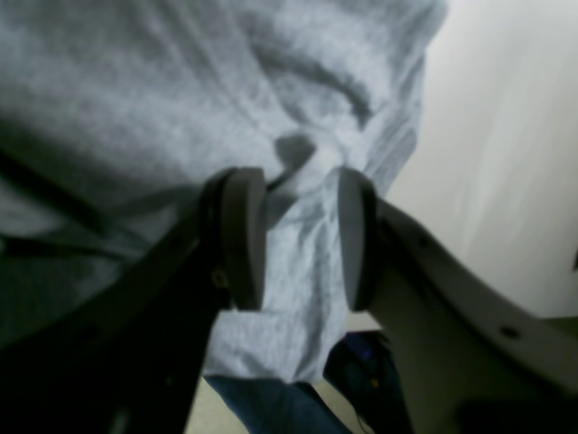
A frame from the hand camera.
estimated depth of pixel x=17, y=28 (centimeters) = 10.7
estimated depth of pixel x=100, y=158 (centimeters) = 11.4
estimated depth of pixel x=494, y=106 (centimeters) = 28.2
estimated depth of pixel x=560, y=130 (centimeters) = 36.0
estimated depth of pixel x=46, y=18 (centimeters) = 10.9
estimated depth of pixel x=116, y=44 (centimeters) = 11.9
